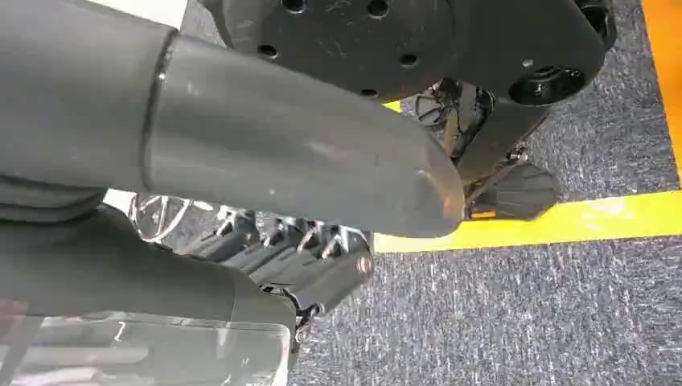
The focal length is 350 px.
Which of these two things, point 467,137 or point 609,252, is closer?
point 467,137

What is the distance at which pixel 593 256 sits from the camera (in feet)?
1.570

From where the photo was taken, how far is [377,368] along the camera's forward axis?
0.588 metres

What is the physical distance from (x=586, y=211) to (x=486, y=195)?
5.37 inches

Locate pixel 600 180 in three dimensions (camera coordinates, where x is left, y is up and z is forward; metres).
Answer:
(-0.374, 0.022, 0.498)

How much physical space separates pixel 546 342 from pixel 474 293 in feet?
0.369

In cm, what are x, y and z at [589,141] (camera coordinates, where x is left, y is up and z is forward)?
(-37.3, 8.1, 51.8)

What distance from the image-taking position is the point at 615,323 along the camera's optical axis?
0.446 metres

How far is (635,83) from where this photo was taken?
507 millimetres

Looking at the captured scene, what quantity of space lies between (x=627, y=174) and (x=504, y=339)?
292 mm

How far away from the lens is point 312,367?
652 mm

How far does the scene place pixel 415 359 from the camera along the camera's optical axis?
0.561 metres

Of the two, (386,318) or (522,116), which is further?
(386,318)

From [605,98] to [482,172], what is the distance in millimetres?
289

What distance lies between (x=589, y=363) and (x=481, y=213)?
24.3 centimetres

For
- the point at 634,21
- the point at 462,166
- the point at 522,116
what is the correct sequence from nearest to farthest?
the point at 522,116 < the point at 462,166 < the point at 634,21

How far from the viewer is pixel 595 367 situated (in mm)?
445

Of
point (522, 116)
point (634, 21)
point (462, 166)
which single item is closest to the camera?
point (522, 116)

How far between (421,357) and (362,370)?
0.110m

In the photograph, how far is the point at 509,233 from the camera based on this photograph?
0.545m

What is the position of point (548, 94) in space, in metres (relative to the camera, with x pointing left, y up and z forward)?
(-0.153, 0.075, 0.255)

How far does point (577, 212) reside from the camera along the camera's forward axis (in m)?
0.504

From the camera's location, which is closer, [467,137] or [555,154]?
[467,137]
